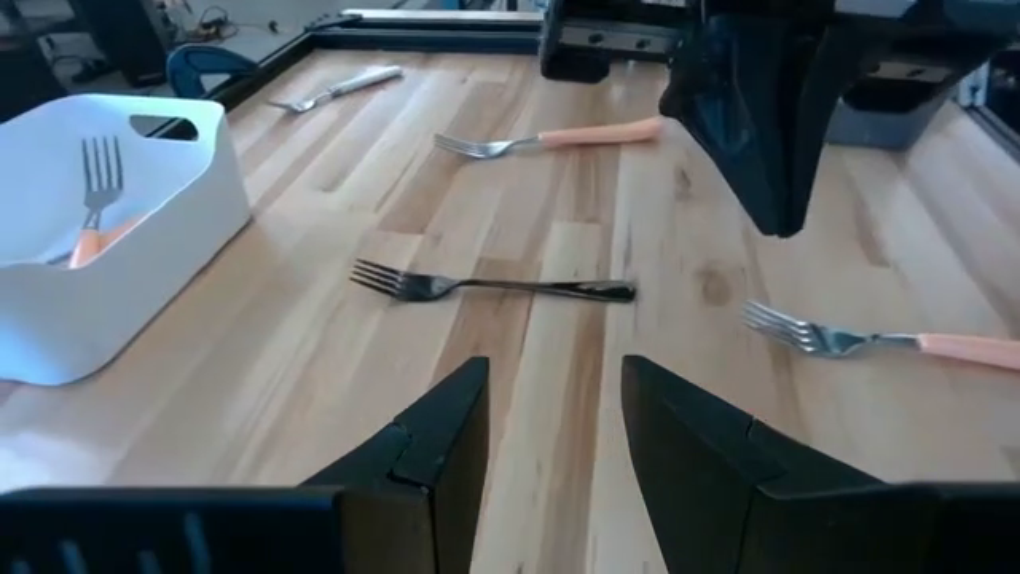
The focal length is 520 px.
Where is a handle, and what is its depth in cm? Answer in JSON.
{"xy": [643, 129], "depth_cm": 45.8}
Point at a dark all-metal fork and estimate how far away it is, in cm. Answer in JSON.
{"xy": [411, 287], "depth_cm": 32.6}
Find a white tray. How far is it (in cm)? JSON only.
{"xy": [75, 311], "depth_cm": 26.4}
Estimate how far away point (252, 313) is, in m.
0.316
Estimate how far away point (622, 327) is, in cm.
29.6
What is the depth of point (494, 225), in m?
0.375
